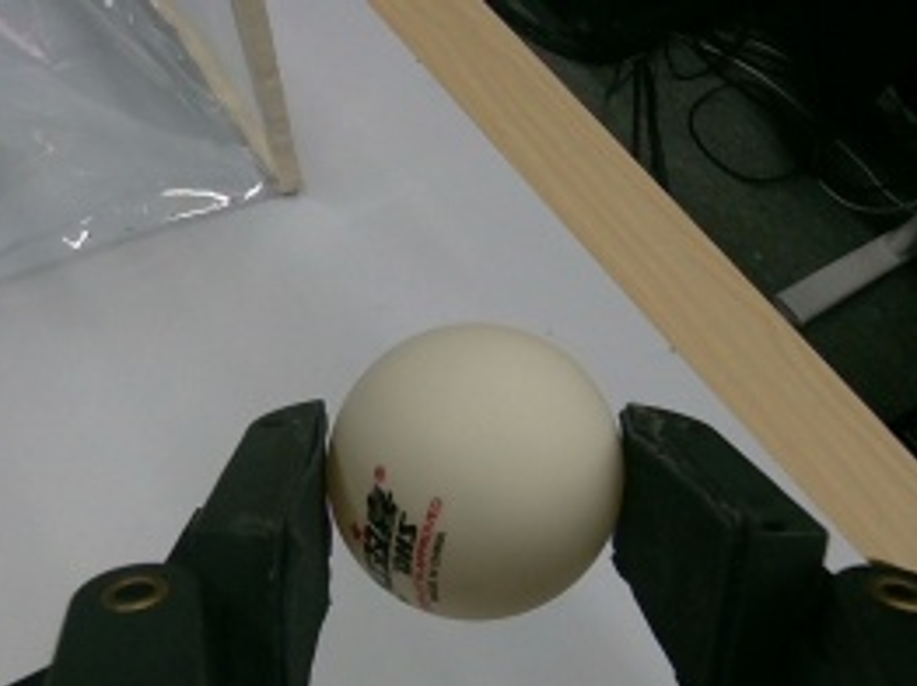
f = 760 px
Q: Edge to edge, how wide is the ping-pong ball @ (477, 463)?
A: Best guess: 3.5 centimeters.
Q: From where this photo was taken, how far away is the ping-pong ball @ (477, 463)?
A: 8.3 centimeters from the camera.
